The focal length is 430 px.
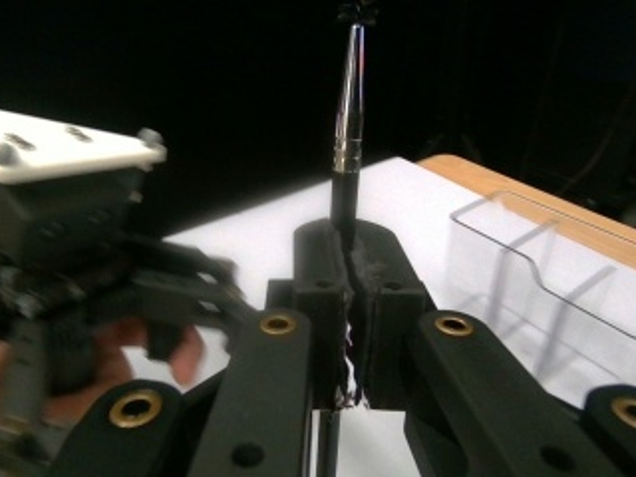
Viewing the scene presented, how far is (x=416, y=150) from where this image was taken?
1506 mm

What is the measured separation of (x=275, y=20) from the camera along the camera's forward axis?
0.60 m

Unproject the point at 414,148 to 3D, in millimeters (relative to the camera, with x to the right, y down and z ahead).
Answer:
(329, -310, 1499)

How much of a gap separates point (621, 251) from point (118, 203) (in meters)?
0.29

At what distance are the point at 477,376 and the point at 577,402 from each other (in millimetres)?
270

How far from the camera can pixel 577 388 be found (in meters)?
0.27

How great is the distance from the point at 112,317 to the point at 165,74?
0.45 m

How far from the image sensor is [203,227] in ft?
1.63

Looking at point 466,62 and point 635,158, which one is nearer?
point 466,62

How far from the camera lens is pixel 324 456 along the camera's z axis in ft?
0.34

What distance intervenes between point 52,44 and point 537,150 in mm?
1432

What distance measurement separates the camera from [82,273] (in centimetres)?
17.1

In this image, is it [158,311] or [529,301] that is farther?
[529,301]

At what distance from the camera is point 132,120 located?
53.1 centimetres

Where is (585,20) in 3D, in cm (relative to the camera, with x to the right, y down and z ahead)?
(75.0, -61.2, 124.1)

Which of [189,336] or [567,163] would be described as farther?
[567,163]

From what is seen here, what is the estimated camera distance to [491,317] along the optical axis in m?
0.30

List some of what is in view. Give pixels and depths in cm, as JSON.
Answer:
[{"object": "thin black pen", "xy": [348, 98], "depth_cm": 7.8}]
